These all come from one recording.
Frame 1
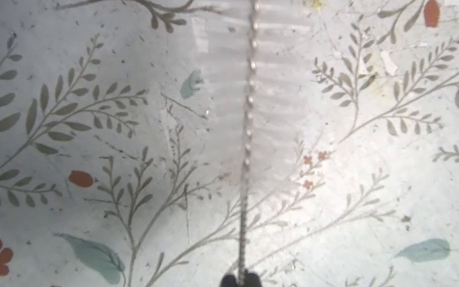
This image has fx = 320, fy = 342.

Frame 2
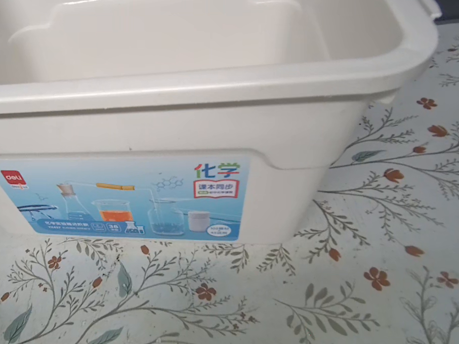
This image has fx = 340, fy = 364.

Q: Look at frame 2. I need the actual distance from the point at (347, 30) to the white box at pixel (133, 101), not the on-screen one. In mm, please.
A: 149
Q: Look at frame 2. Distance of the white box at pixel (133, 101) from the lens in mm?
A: 160
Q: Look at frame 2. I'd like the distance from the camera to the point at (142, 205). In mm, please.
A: 246
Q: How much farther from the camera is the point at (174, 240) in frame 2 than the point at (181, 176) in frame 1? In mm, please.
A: 166
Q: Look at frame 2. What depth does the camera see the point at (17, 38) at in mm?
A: 334
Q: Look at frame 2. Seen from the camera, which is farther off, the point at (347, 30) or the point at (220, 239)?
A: point at (220, 239)
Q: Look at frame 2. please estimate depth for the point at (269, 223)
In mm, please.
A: 273
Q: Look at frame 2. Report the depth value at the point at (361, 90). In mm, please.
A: 168
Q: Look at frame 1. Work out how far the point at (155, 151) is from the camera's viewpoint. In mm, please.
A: 135
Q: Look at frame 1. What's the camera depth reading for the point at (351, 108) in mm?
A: 135
